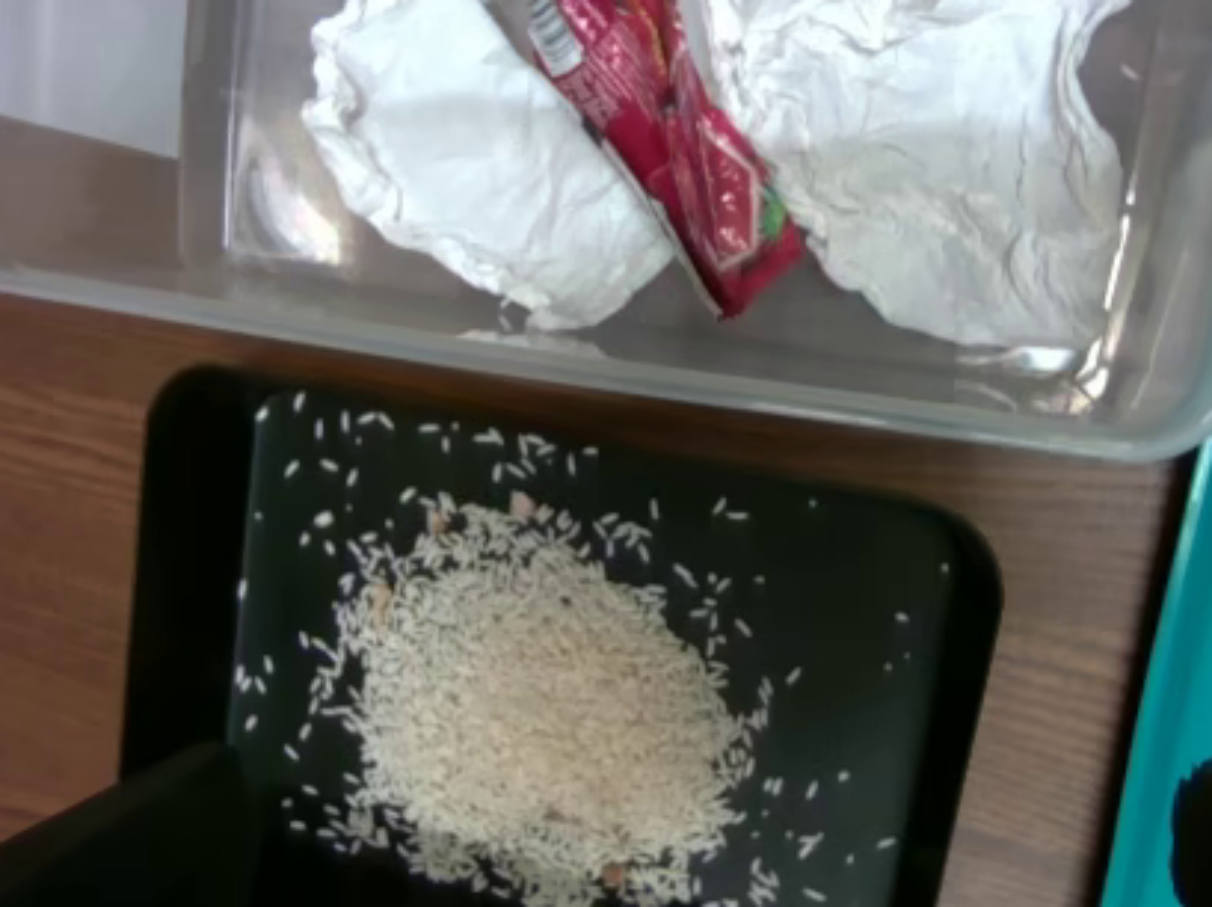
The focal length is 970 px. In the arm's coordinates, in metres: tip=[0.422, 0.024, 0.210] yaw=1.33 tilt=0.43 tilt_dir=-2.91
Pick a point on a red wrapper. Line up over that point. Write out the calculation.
Red wrapper: at (706, 161)
Going straight down, the gripper lands at: (850, 513)
Offset right in the image ≈ -0.040 m
Offset up in the image ≈ 0.101 m
Image right, in the arm's axes = (cos(yaw), sin(yaw)) = (cos(1.33), sin(1.33)) = (0.238, 0.971)
Image up, in the arm's axes = (-sin(yaw), cos(yaw)) = (-0.971, 0.238)
Move = offset right * image right + offset up * image up = -0.040 * (0.238, 0.971) + 0.101 * (-0.971, 0.238) = (-0.108, -0.015) m
Goal = tip + move = (0.422, 0.024) + (-0.108, -0.015) = (0.314, 0.009) m
Distance to move = sqrt((-0.108)^2 + (-0.015)^2) = 0.109 m
Already lined up (within 0.02 m)? 0.109 >= 0.02, so no
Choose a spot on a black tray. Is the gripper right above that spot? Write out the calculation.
Black tray: at (878, 715)
Going straight down, the gripper lands at: (850, 513)
Offset right in the image ≈ 0.010 m
Offset up in the image ≈ -0.065 m
Image right, in the arm's axes = (cos(yaw), sin(yaw)) = (cos(1.33), sin(1.33)) = (0.238, 0.971)
Image up, in the arm's axes = (-sin(yaw), cos(yaw)) = (-0.971, 0.238)
Move = offset right * image right + offset up * image up = 0.010 * (0.238, 0.971) + (-0.065) * (-0.971, 0.238) = (0.065, -0.006) m
Goal = tip + move = (0.422, 0.024) + (0.065, -0.006) = (0.487, 0.018) m
Distance to move = sqrt(0.065^2 + (-0.006)^2) = 0.065 m
Lined up (within 0.02 m)? 0.065 >= 0.02, so no
